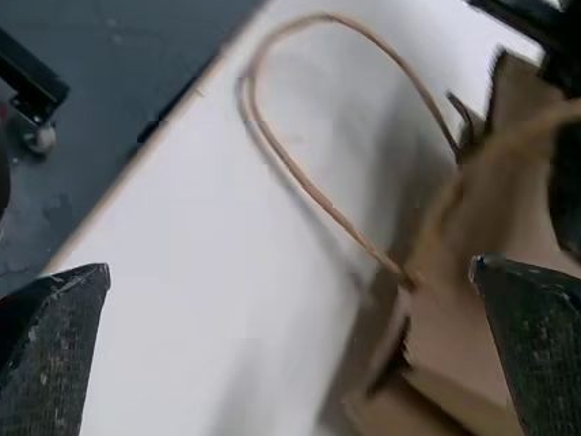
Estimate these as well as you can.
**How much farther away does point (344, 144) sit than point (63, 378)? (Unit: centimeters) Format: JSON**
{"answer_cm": 17.6}

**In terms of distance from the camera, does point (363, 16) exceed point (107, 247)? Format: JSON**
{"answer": true}

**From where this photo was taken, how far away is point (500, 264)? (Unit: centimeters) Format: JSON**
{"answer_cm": 9.9}

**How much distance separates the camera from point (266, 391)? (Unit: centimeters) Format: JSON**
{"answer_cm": 17.3}

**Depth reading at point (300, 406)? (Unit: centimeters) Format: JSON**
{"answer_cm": 17.9}

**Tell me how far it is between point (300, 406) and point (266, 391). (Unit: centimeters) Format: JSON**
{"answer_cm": 1.5}

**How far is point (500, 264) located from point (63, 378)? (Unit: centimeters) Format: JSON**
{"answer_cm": 7.6}

